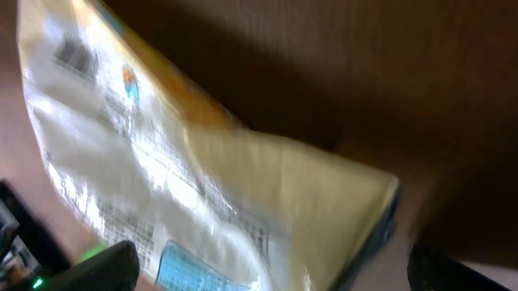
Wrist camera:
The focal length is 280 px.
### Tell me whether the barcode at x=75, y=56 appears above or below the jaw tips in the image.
above

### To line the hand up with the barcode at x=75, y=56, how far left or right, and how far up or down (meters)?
0.096m left, then 0.058m up

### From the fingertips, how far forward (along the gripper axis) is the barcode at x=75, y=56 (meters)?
0.069m

